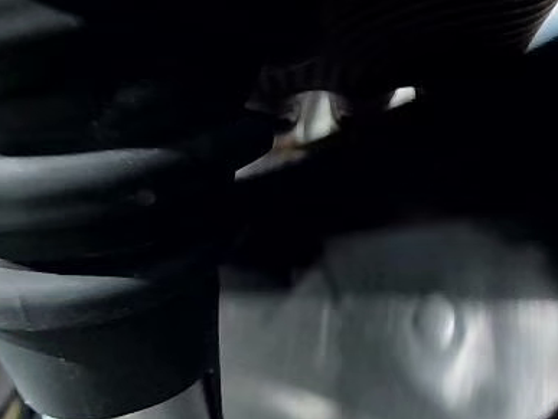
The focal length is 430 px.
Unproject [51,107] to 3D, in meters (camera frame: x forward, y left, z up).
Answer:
(0.059, 0.029, 0.013)

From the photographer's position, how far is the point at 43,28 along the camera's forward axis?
5.1 centimetres

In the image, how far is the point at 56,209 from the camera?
52mm

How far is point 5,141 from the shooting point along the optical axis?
59 mm

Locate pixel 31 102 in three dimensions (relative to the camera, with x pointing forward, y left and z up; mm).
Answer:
(57, 31, 13)

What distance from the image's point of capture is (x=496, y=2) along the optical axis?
0.11 meters

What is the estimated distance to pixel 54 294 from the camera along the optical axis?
0.185 ft

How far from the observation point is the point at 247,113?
0.07 metres

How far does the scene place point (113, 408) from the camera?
2.76 inches

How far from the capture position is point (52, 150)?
0.06 meters

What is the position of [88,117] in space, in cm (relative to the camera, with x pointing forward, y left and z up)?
(6.2, 2.6, 1.3)

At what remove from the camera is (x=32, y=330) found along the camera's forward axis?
60 mm
